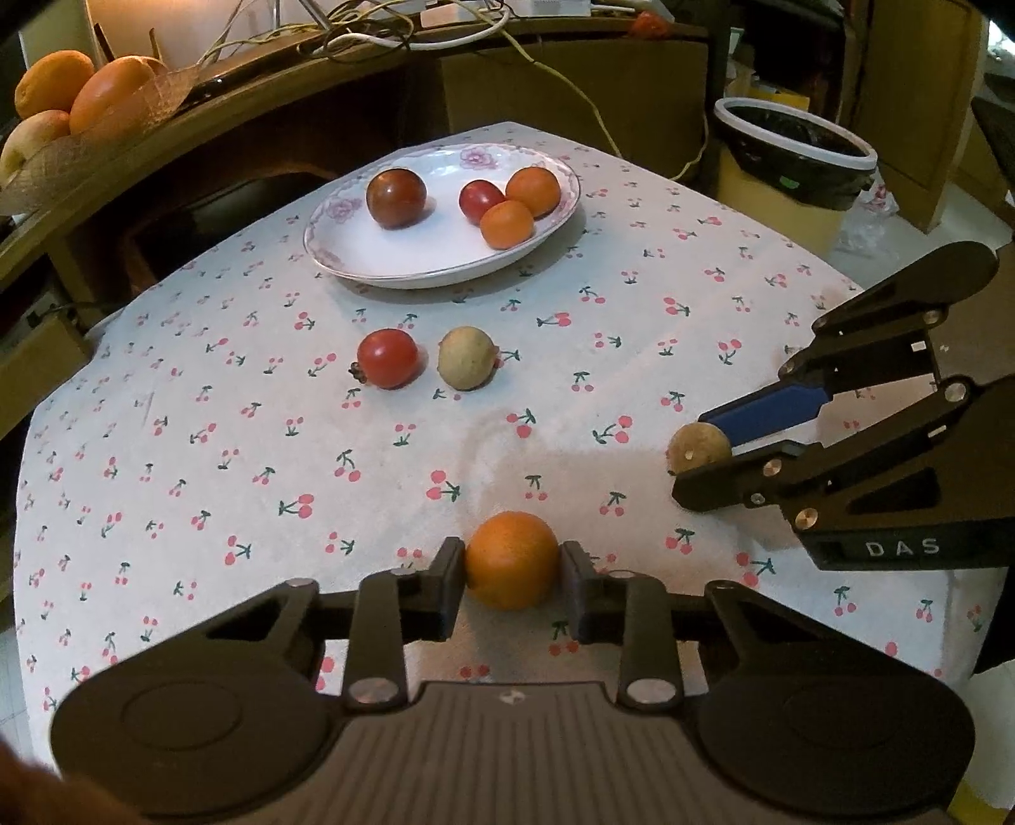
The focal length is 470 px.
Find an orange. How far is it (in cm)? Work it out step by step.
Position in the image: (512, 559)
Endpoints: (512, 511), (512, 610)
Apparent span = 610 − 511 = 99 px
Physical span ≈ 3.2 cm
Depth = focal length × physical span ÷ apparent span = 470 × 3.2 ÷ 99 = 15.2 cm
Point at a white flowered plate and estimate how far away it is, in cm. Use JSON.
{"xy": [380, 260], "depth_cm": 28.4}
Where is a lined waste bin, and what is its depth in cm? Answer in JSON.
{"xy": [792, 165], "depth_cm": 45.6}
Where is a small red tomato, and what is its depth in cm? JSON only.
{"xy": [479, 200], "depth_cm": 27.4}
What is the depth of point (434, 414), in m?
0.217
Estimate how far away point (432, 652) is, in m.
0.154
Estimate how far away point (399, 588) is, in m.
0.108
